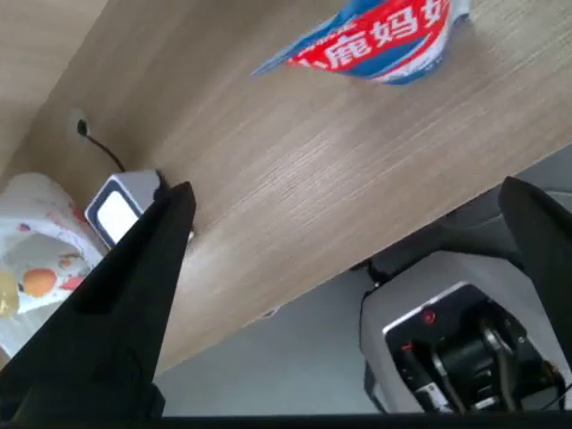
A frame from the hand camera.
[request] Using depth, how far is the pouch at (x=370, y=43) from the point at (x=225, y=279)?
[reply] 35.2 cm
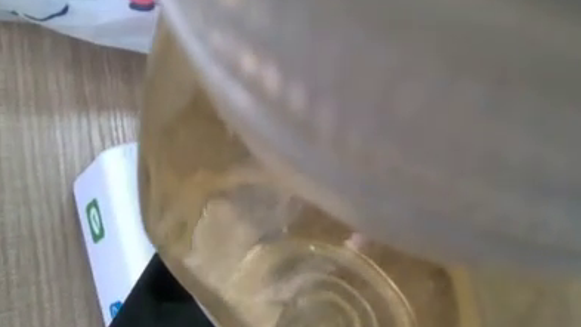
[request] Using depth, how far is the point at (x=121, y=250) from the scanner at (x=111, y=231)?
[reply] 1.1 cm
